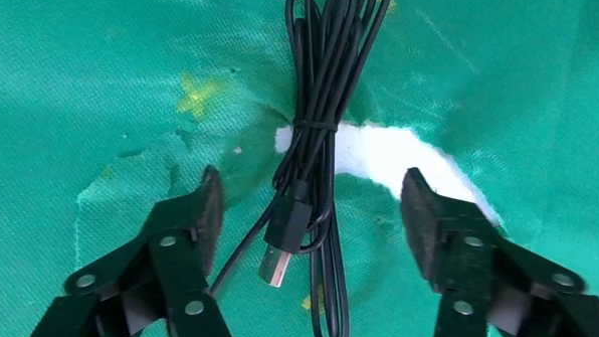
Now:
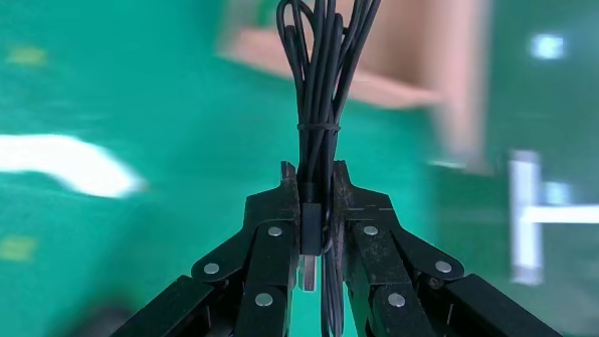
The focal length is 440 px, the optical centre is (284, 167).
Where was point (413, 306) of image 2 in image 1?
on the gripper
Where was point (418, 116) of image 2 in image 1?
out of view
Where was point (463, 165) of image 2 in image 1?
out of view
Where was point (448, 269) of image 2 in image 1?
on the gripper
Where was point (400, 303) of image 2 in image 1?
on the gripper
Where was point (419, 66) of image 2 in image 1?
out of view
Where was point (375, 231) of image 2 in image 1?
on the gripper
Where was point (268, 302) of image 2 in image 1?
on the gripper
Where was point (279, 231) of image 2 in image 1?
on the gripper
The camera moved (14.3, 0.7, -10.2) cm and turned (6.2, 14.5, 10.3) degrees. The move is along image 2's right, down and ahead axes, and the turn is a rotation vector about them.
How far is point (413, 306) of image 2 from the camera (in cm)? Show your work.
Match in image 1: it moves with the camera, so can't triangulate
Depth ≈ 8.6 cm
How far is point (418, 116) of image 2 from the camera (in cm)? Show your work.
Match in image 1: out of view, so can't triangulate
Depth ≈ 39.4 cm
